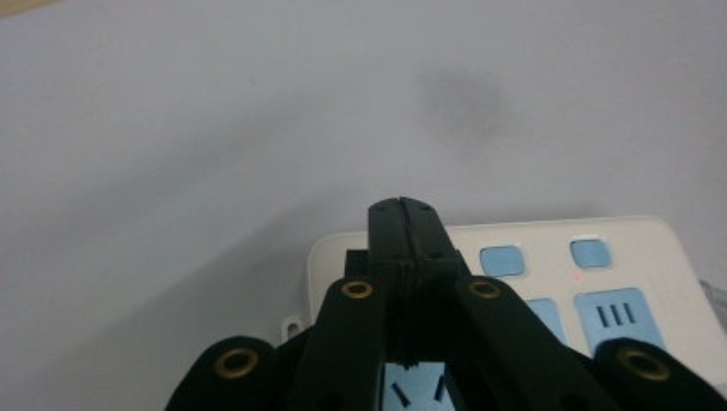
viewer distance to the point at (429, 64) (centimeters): 21.7
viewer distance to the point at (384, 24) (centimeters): 22.1
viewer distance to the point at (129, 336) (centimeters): 13.6
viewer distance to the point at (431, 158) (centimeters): 19.3
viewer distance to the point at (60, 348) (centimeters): 13.1
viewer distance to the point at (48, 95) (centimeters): 16.3
